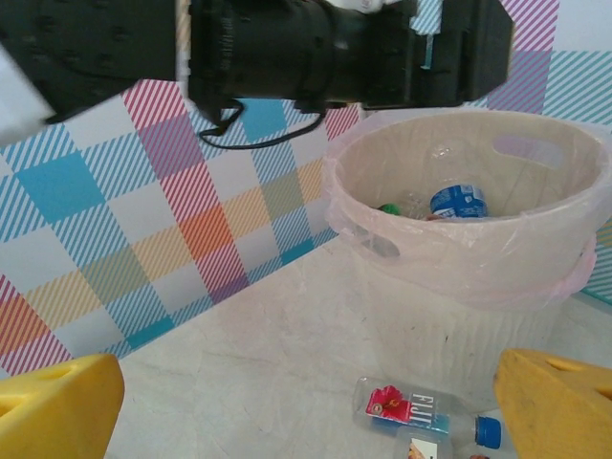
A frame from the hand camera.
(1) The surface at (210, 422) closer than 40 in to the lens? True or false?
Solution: true
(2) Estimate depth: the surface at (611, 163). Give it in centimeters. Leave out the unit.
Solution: 31.2
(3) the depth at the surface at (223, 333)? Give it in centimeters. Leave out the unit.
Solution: 65.4
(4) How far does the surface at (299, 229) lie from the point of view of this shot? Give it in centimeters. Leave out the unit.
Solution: 84.4
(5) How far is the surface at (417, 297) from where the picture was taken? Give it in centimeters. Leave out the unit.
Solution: 36.1
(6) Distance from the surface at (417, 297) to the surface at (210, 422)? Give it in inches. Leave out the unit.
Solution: 13.7
